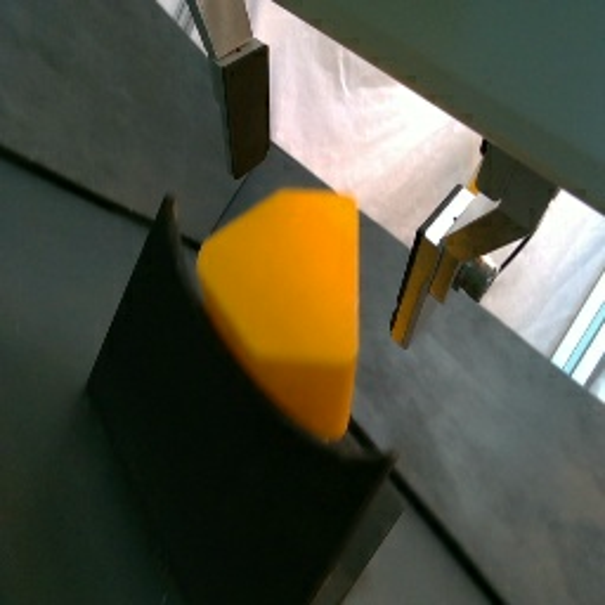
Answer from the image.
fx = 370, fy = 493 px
Query: I'd like the distance from the camera to the spot at pixel <86, 190>.
Result: approximately 33.3 cm
Query: Going by depth from the camera, is the spot at pixel <532, 244> the nearer one relative to the spot at pixel <72, 230>? Answer yes or no.
Result: no
Query: Find the distance between the spot at pixel <55, 88> and the camera.
Result: approximately 31.7 cm
Query: What's the depth to the spot at pixel <265, 379>?
Result: approximately 11.8 cm
Query: Find out if the spot at pixel <379, 334> is farther than 51 cm from the camera
Answer yes or no.
Result: no
Query: What is the depth value of the spot at pixel <334, 549>?
Result: approximately 10.1 cm
Query: how far away is the spot at pixel <379, 334> from the spot at pixel <55, 88>
Result: approximately 34.6 cm
